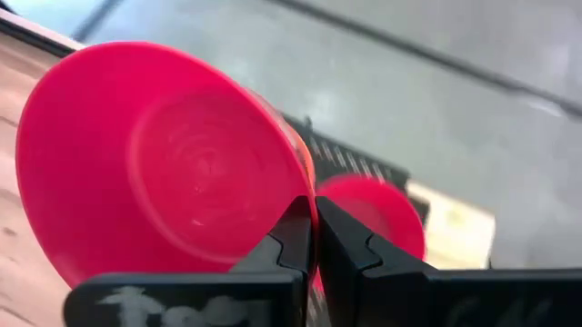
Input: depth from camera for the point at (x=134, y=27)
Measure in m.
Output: About 1.591 m.
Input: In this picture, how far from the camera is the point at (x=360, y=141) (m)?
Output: About 1.419 m.
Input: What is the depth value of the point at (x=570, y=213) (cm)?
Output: About 135.1 cm.
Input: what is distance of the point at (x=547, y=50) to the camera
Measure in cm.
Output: About 165.5 cm.
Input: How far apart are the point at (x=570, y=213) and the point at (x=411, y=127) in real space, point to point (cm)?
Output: About 81.2 cm.
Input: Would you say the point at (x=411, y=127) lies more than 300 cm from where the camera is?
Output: No.
